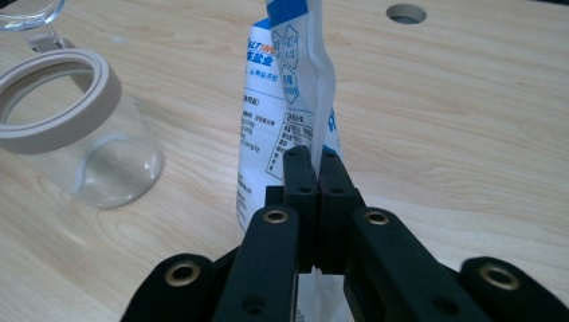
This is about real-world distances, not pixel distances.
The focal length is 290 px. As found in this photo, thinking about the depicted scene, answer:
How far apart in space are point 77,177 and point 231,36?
24.3cm

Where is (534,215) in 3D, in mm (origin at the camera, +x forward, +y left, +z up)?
(208, -180, -39)

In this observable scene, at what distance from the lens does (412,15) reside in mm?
362

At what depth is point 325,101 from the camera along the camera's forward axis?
3.71 inches

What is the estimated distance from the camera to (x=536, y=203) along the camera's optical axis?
21.3 cm

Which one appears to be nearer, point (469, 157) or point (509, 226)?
point (509, 226)

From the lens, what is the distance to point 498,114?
0.864ft

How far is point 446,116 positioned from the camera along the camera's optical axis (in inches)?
10.46

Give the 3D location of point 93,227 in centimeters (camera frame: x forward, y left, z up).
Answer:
(22.3, 14.7, -5.1)

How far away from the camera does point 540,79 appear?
28.5 cm

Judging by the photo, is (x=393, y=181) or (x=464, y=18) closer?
(x=393, y=181)

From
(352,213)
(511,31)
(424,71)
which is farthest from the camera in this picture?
(511,31)

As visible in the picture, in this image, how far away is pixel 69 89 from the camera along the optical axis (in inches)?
8.48

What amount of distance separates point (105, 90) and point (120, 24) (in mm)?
281

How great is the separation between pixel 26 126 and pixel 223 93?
0.561 ft

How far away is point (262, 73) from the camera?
0.411 feet

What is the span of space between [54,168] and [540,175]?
347 millimetres
